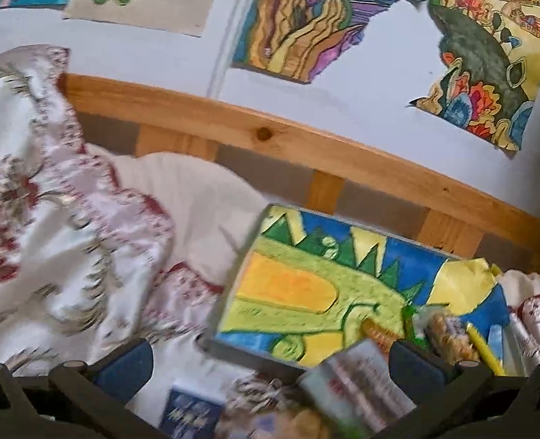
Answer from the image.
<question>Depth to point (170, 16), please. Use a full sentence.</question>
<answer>Point (170, 16) appears at a camera distance of 20 in.</answer>
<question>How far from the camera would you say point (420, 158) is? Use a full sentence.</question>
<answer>The distance from the camera to point (420, 158) is 23 in.</answer>
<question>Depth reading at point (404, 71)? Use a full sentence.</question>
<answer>In camera coordinates, point (404, 71) has a depth of 21 in.</answer>
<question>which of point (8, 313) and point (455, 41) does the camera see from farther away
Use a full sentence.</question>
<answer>Comparing point (8, 313) with point (455, 41), the object at greater depth is point (455, 41).</answer>
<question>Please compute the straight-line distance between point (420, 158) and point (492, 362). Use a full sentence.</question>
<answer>A string stretched from point (420, 158) to point (492, 362) would measure 14 in.</answer>
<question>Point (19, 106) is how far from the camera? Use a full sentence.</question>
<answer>Seen from the camera, point (19, 106) lies at a depth of 13 in.</answer>
